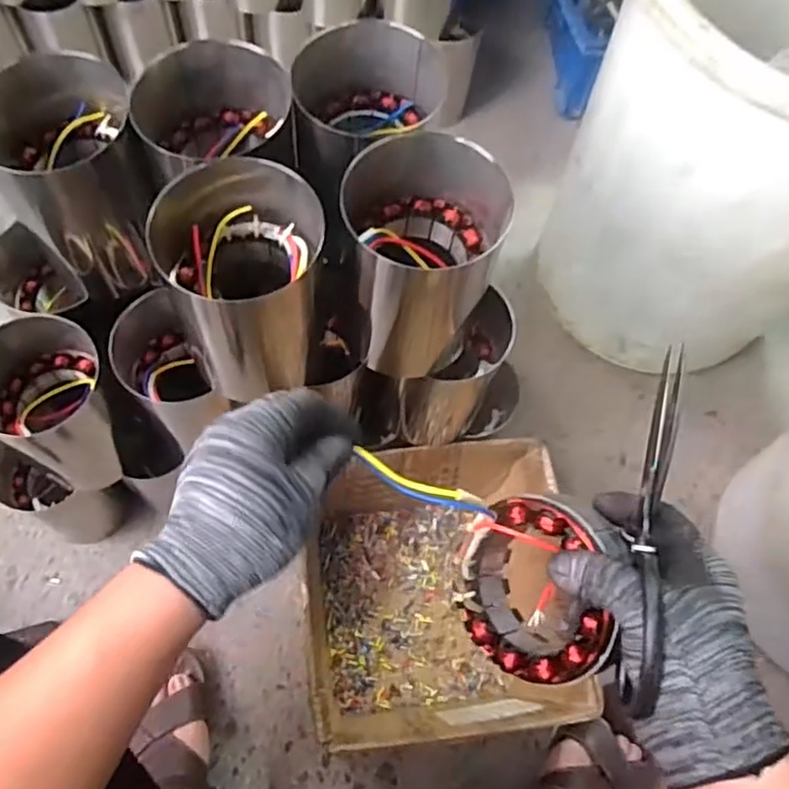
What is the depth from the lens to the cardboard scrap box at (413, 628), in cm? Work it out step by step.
Opposite edges: (452, 443), (452, 742)
Actual size parallel to the image plane ≈ 34.6 cm
Apparent size = 742 - 443 = 299 px
Focal length ≈ 670 px
Distance = focal length × actual size / apparent size = 670 × 34.6 / 299 = 77.5 cm
